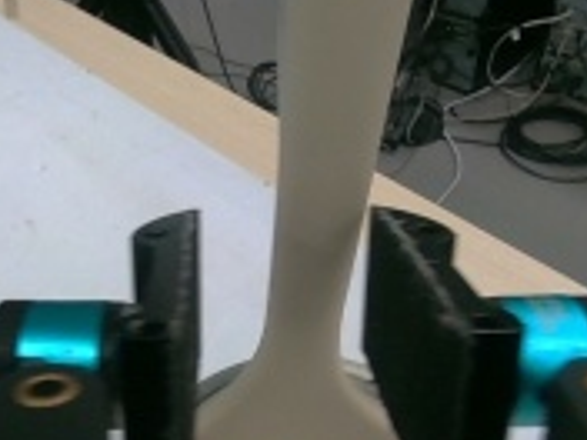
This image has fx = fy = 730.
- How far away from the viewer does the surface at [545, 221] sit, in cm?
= 138.3
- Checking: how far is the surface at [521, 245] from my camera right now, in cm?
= 133.9
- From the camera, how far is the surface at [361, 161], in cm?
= 9.5
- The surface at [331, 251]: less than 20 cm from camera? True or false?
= true
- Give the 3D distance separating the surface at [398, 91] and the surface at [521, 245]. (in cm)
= 48.4
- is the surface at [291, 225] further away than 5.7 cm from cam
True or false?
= true
